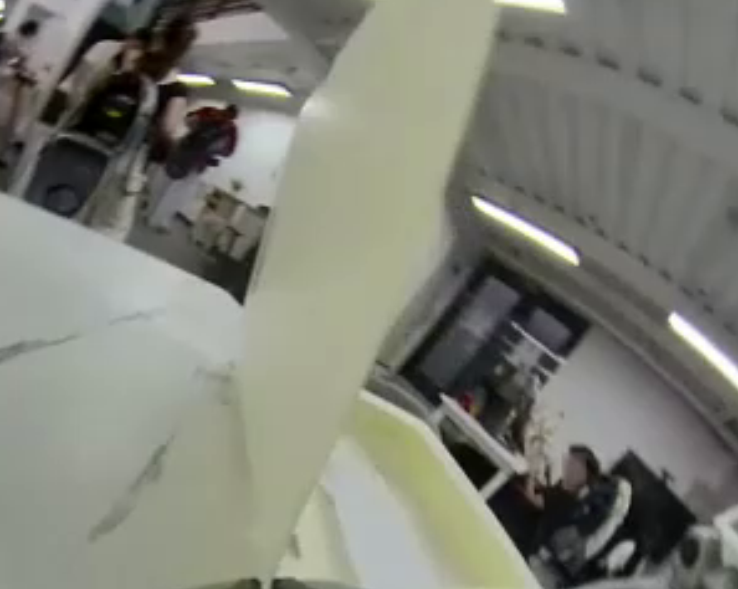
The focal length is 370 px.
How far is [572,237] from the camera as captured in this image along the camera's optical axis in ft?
13.078

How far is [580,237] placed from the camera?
12.954 feet

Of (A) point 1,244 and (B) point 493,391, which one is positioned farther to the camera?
(B) point 493,391

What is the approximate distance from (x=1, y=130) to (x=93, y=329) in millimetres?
4993

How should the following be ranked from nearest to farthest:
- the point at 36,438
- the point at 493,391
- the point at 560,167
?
the point at 36,438 → the point at 493,391 → the point at 560,167

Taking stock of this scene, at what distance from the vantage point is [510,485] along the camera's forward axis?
240.2 cm

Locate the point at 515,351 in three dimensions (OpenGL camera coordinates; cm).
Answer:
(203.6, -71.6, -525.1)

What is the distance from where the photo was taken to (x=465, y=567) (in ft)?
1.042

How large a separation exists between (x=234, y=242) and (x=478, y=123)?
271.7cm

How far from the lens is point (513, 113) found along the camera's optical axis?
125.64 inches

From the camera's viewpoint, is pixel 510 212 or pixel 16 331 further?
pixel 510 212

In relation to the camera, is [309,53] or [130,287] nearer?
[130,287]

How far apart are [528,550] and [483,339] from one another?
3462 mm

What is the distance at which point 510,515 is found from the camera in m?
2.320

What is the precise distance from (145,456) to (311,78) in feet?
17.335

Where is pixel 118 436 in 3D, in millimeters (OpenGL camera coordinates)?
(-154, -83, -184)

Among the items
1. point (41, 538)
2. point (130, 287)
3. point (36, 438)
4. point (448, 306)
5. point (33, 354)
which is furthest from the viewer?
point (448, 306)

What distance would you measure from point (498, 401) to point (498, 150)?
102.86 inches

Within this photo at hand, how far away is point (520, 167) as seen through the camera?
3.886m

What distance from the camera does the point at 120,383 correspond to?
9.16 inches

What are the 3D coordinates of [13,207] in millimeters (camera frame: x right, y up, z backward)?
(-469, 157, -379)

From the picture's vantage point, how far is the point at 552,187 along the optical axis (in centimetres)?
378.5

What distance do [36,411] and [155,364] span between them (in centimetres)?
14.3
